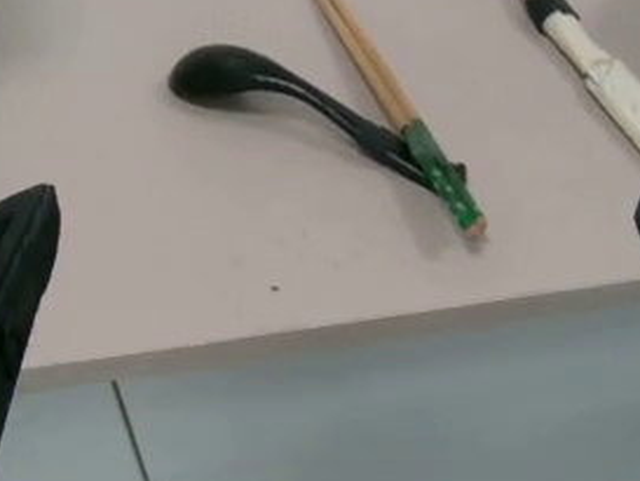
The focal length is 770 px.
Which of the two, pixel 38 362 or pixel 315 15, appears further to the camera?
pixel 315 15

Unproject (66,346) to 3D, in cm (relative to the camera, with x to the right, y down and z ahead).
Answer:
(-9.8, 4.1, 28.9)

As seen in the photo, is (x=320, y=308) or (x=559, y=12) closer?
(x=320, y=308)

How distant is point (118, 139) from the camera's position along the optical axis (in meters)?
0.374

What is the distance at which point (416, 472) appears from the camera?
0.448m

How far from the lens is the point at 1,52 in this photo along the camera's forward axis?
0.424 metres

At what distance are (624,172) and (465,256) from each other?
0.329 feet

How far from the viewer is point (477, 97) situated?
1.331 feet

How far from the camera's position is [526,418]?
422 mm

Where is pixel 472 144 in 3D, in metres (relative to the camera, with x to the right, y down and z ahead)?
(0.074, -0.047, 0.378)

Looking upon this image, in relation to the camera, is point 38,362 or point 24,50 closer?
point 38,362

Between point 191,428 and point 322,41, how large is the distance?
0.227 meters

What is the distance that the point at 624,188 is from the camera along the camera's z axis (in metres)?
0.361

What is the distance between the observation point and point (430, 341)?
336 mm

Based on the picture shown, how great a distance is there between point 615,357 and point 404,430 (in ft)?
0.372

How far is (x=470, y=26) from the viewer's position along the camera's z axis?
45.3cm

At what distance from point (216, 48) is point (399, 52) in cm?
10.6

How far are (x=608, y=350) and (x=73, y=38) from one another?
335mm

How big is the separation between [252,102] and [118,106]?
0.225ft

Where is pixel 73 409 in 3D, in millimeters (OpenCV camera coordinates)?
(-107, 73, 325)

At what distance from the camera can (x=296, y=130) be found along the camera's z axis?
1.250 feet
